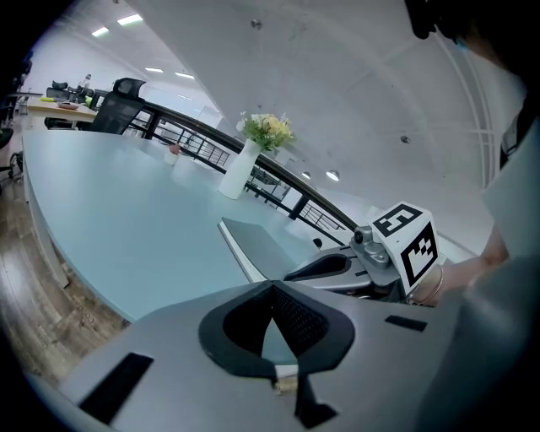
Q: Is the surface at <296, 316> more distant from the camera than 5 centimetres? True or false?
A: True
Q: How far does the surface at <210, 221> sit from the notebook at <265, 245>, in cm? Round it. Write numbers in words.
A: Fourteen centimetres
